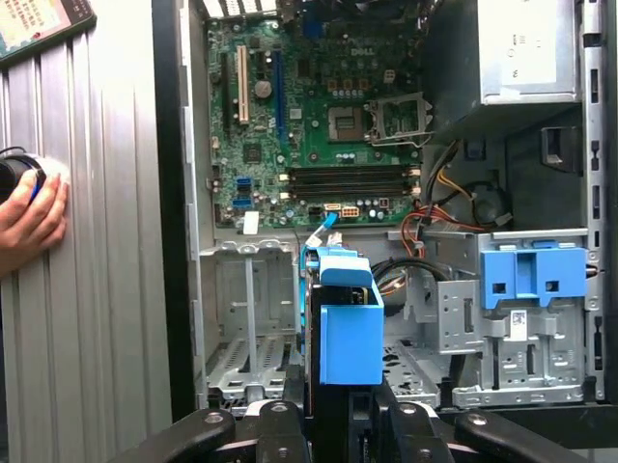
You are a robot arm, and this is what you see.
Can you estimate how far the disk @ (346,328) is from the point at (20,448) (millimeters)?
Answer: 557
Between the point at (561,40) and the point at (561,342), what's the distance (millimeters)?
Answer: 247
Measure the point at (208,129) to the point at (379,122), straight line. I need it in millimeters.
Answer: 200
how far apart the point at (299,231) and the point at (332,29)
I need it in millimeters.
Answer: 240
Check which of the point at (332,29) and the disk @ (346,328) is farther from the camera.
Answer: point at (332,29)
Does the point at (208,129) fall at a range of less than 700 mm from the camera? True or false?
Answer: true
